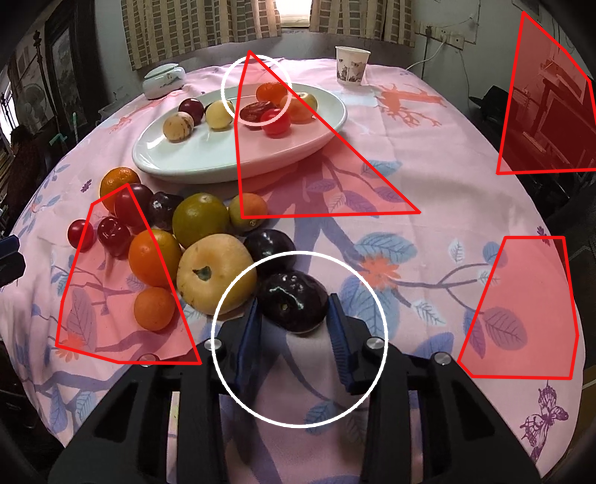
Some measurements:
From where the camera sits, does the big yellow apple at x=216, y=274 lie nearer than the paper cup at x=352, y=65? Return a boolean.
True
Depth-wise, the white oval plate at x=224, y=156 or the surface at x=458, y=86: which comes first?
That would be the white oval plate at x=224, y=156.
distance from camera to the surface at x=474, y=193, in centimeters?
Approximately 16.8 cm.
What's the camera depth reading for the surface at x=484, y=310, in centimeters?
I'd estimate 10.7 cm.
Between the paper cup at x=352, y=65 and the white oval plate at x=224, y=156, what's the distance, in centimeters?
My estimate is 34.5 cm.
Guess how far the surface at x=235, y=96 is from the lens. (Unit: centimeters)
The depth is 29.8 cm.
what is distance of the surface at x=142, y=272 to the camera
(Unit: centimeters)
I'd say 11.6 cm.
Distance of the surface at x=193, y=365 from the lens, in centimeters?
The surface at x=193, y=365 sits about 6.4 cm away.
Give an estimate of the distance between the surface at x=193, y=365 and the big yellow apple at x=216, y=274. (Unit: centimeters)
roughly 5.3 cm
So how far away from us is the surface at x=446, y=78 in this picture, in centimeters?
It's 74.6 cm away.
